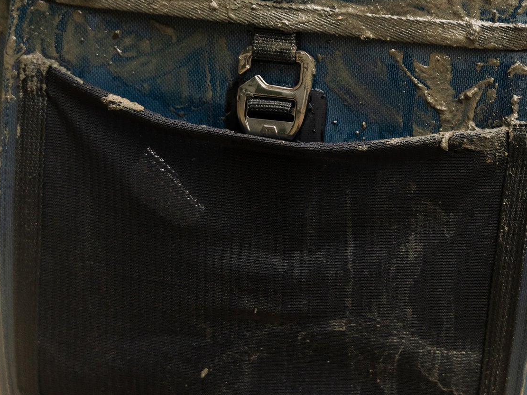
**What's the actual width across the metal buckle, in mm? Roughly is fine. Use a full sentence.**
The breadth of the metal buckle is about 39 mm.

